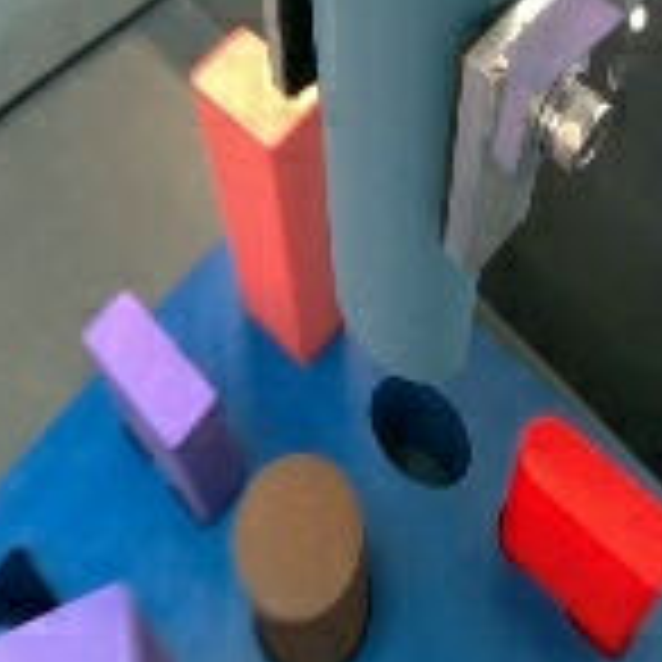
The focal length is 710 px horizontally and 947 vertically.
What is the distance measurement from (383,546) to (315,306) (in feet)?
0.247

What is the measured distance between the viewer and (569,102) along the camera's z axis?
102mm

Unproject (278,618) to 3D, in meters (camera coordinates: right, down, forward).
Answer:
(-0.015, 0.063, 0.212)

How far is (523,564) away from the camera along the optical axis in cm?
25.9

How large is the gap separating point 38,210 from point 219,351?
0.178 meters

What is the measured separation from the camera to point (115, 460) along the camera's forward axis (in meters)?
0.295

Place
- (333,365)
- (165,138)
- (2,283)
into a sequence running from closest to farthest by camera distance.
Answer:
(333,365) → (2,283) → (165,138)

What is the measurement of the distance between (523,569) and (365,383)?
8.4 centimetres

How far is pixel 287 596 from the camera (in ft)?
0.704

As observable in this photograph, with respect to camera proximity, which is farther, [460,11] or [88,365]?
[88,365]

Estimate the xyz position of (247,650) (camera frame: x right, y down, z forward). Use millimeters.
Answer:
(-30, 85, 259)

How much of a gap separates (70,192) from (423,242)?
33.7 centimetres

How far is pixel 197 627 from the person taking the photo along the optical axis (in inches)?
10.41

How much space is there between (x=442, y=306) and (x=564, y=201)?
0.183 metres

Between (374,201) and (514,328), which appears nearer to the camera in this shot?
(374,201)

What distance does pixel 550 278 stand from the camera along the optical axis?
0.335 m

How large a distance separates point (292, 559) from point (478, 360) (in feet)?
0.384

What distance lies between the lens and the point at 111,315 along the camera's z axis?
10.28 inches

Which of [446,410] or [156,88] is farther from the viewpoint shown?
[156,88]

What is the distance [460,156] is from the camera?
0.118 m

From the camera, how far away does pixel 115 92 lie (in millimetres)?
460

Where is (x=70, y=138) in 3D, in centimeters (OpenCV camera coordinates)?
(-16.4, -9.1, 44.6)

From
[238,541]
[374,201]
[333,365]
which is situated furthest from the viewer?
[333,365]
